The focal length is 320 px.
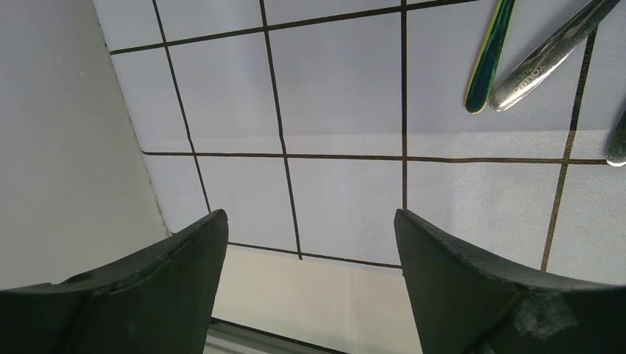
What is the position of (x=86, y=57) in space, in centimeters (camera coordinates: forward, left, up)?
(27.0, 19.7, 10.4)

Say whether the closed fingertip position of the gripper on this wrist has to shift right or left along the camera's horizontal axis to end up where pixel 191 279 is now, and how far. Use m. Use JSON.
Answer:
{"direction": "left", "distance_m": 0.039}

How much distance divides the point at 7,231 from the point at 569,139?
14.85 inches

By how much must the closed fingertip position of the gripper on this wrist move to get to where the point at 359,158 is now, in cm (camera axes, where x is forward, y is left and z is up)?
(5.6, -3.1, 3.1)

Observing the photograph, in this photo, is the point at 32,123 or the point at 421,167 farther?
the point at 32,123

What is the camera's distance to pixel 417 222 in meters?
0.12

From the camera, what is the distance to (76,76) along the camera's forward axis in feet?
0.89

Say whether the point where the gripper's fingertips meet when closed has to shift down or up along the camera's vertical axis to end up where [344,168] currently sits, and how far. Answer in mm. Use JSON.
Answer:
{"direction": "up", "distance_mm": 24}

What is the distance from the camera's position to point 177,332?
0.09 m

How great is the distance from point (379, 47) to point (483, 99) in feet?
0.20

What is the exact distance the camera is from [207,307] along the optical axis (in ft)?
0.39

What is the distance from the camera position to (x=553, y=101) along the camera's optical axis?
155mm

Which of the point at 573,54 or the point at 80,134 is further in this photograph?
the point at 80,134

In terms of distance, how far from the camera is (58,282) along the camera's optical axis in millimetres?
274

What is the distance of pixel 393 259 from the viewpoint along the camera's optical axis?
0.744 feet

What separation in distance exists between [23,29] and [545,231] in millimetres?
386

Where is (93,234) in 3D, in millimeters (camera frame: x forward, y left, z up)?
(296, 208, -53)

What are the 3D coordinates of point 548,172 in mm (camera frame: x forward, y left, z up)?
(169, -126, 3)

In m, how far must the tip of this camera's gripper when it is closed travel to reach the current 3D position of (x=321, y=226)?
0.09

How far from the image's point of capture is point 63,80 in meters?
0.26

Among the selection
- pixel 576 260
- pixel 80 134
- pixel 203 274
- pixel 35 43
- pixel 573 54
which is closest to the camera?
pixel 203 274

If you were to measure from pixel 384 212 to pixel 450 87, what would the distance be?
0.09 m

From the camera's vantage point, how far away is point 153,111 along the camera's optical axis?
25.5 centimetres

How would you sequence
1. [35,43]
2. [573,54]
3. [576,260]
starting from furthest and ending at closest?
[35,43] > [576,260] > [573,54]

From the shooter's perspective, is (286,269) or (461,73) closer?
(461,73)

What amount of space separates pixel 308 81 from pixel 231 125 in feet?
0.23

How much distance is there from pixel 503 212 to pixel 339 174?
0.333 feet
